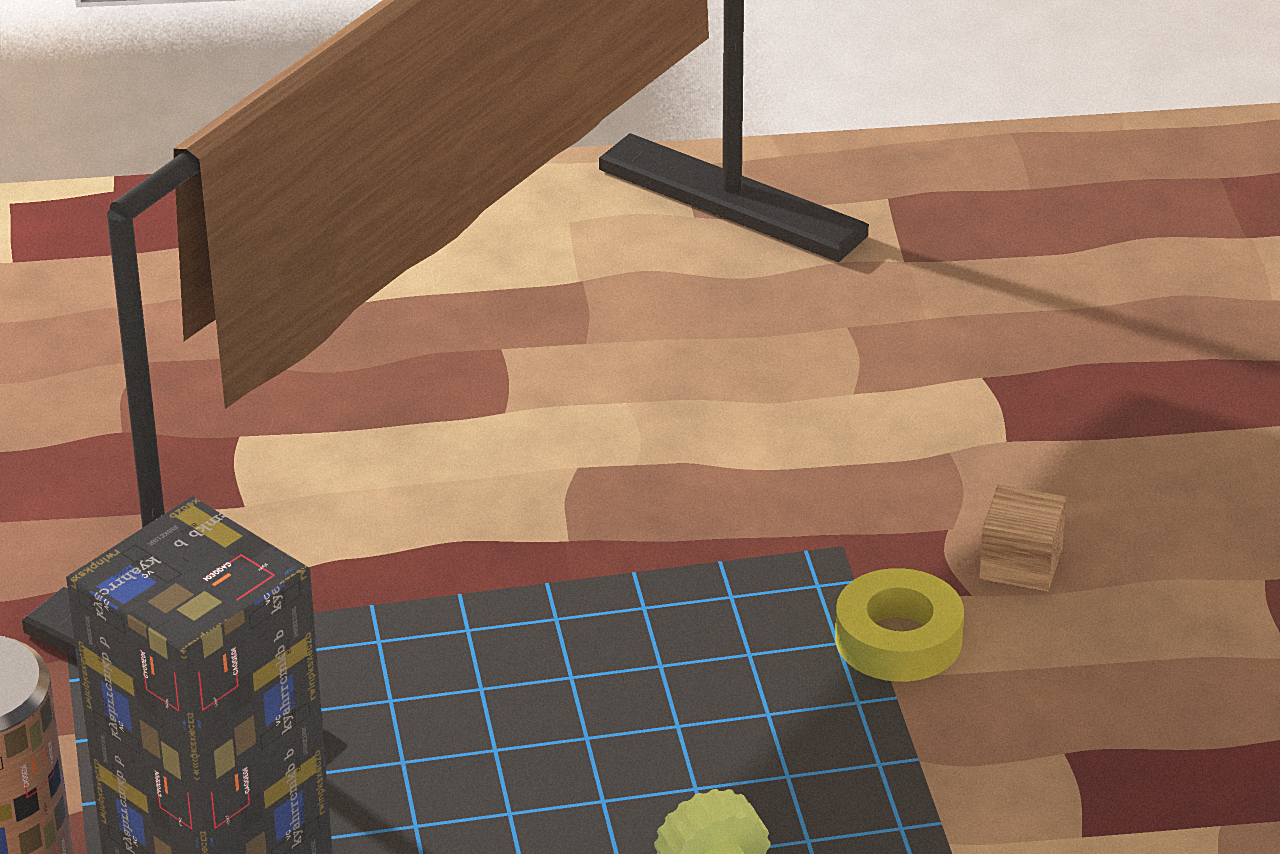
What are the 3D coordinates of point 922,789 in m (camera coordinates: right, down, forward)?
(0.130, 0.166, 1.744)

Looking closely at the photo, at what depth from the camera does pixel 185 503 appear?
157.6cm

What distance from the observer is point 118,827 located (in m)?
1.614

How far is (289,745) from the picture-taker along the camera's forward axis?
158.5 cm

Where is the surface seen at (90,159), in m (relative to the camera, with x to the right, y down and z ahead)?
(-0.499, -0.243, 3.454)

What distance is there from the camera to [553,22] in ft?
6.122

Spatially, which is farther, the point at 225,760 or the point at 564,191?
the point at 564,191

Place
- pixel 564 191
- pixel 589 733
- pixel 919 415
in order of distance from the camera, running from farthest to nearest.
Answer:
pixel 564 191 > pixel 919 415 > pixel 589 733

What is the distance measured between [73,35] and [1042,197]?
5.581 ft

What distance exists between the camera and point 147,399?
169.8cm

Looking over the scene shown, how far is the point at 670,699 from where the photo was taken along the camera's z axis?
1794mm

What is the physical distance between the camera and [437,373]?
1996 millimetres

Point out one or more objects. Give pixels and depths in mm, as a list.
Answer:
- block (1022, 537): 1837 mm

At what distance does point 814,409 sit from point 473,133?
0.253 m

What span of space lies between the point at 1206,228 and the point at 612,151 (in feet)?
1.094

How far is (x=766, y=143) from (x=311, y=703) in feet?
2.220

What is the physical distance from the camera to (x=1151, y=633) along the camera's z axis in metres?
1.829

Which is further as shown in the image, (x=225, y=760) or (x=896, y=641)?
(x=896, y=641)
